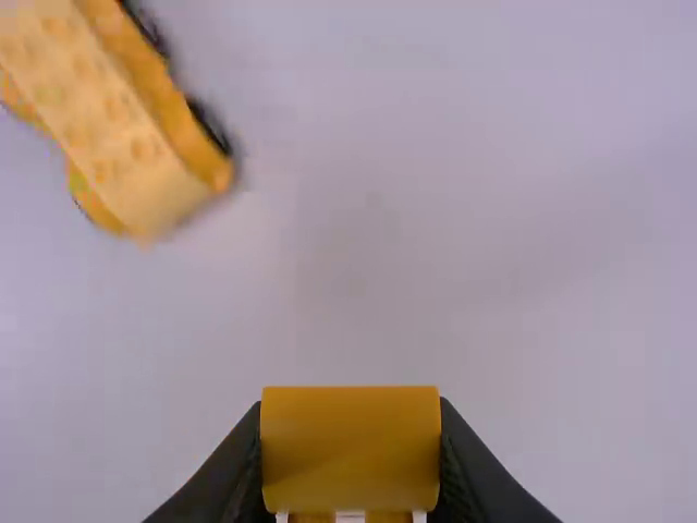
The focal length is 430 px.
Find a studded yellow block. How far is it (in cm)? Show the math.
Position in the image: (81, 73)
Endpoints: (54, 138), (161, 60)
Apparent size = sqrt((161 - 54)^2 + (138 - 60)^2) = 132 px
Actual size ≈ 4.7 cm
Depth = focal length * actual size / apparent size = 430 * 4.7 / 132 = 15.3 cm
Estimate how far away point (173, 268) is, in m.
0.198
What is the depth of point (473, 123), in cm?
19.3
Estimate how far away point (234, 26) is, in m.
0.180
